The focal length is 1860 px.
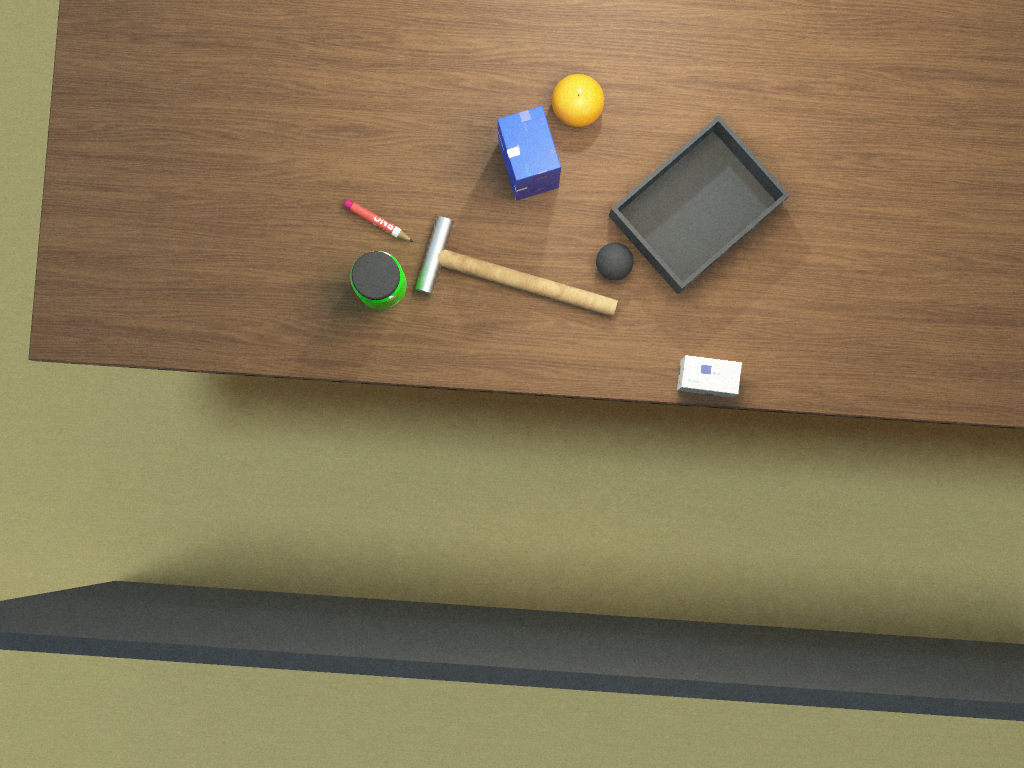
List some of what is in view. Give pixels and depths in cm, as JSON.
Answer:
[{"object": "bin", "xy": [698, 204], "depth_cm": 269.5}]

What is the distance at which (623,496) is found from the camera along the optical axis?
11.274 ft

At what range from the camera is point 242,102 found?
270.9cm

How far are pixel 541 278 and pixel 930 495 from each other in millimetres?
1117

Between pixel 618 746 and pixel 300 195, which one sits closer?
pixel 300 195

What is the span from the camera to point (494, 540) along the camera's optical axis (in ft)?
11.258

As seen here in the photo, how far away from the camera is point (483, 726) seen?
134.18 inches

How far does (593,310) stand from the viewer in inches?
105.21

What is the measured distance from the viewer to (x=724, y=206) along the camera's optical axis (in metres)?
2.694

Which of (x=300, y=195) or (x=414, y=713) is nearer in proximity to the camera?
(x=300, y=195)

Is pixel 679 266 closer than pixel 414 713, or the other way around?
pixel 679 266

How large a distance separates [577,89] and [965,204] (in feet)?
1.935

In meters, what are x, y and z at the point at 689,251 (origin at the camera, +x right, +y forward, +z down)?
(0.257, 2.690, -0.192)

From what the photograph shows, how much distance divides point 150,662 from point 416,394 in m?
0.694

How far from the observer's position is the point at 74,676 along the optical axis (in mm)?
3416

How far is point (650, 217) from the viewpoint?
106.04 inches

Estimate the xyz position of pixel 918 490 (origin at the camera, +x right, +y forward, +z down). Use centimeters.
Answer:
(75.2, 343.6, 19.7)

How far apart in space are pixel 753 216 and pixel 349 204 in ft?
1.921
